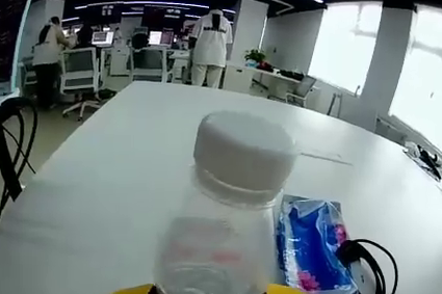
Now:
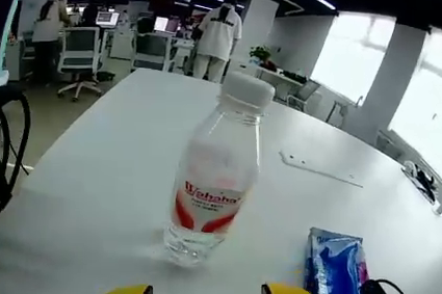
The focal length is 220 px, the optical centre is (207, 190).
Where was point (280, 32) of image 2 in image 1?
[273, 33]
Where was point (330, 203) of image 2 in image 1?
[311, 178]
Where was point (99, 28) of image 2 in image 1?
[95, 48]
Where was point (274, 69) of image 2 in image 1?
[270, 69]
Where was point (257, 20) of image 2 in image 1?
[249, 23]
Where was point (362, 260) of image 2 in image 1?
[339, 222]
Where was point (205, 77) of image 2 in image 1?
[204, 84]
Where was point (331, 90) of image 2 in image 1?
[329, 84]
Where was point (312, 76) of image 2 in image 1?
[309, 72]
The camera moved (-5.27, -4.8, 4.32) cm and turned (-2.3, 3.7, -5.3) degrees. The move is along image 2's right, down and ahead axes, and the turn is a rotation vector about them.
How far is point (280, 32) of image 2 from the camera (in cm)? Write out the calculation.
In image 1: (273, 33)
Lens distortion: too large to triangulate
Estimated depth: about 483.5 cm
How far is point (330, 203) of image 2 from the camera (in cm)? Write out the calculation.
In image 1: (311, 178)
Lens distortion: too large to triangulate
Estimated depth: about 38.8 cm
